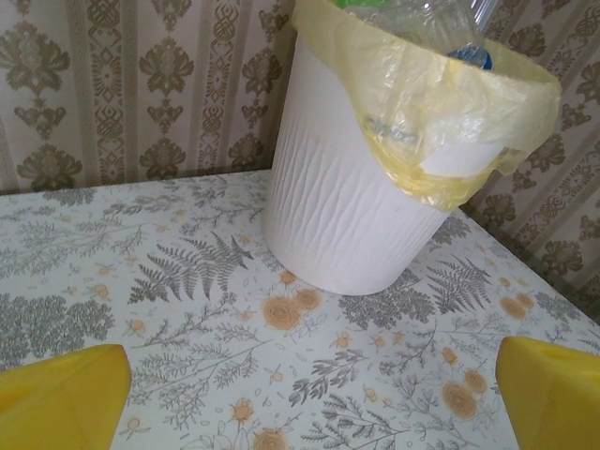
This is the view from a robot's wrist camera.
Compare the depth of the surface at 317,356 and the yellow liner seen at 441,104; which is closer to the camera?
It's the yellow liner seen at 441,104.
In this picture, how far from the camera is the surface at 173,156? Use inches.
I'd estimate 21.6 in.
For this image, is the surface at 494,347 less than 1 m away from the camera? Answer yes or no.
Yes
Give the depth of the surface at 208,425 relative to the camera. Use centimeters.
That's 31.3 cm.
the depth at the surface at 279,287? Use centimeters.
The camera is 45.1 cm from the surface at 279,287.
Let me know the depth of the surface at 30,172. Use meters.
0.447 m or so.
